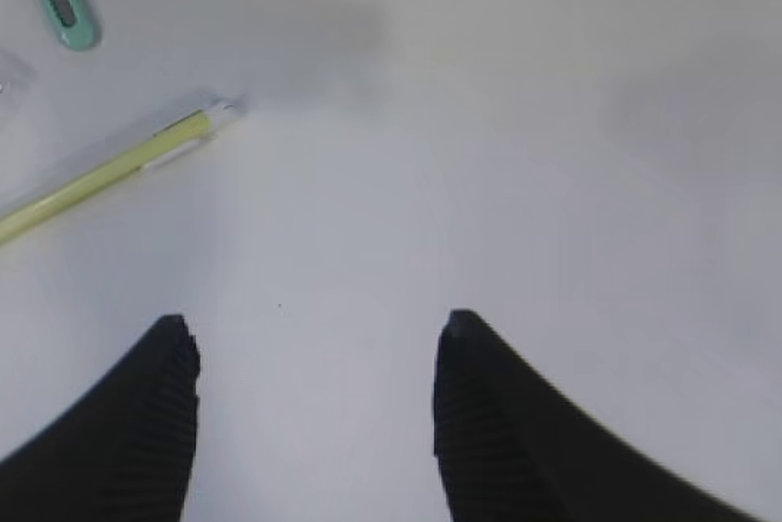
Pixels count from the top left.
Input: need to line the fingers up with the yellow-green pen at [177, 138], which way, left or right?
1. right
2. left
Output: 2
Input: How far must the jaws travel forward to reach the level of the yellow-green pen?
1. 32.2 cm
2. 18.9 cm
Output: 2
